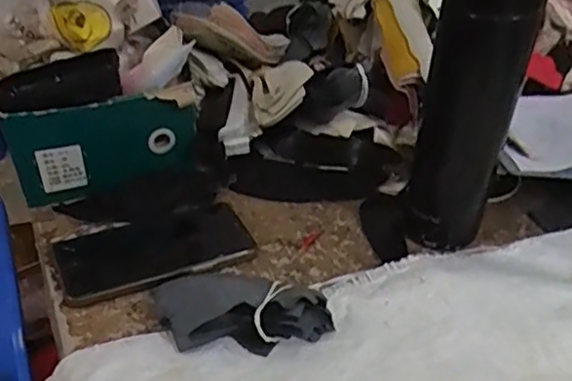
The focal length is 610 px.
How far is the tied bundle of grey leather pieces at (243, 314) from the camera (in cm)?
44.5
